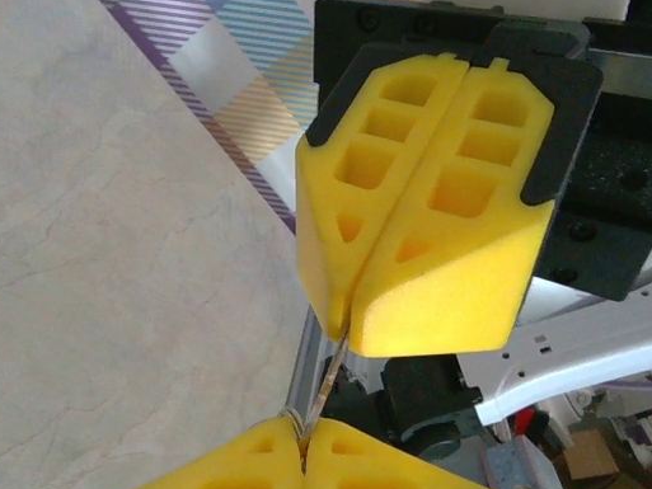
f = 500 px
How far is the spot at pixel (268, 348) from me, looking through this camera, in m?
0.474 m
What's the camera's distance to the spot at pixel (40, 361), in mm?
276 mm
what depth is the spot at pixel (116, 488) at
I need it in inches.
10.8 in
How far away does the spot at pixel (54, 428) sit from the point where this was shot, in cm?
26.2 cm
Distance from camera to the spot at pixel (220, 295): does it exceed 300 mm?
yes
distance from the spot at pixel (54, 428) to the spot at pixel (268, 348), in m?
0.232 m
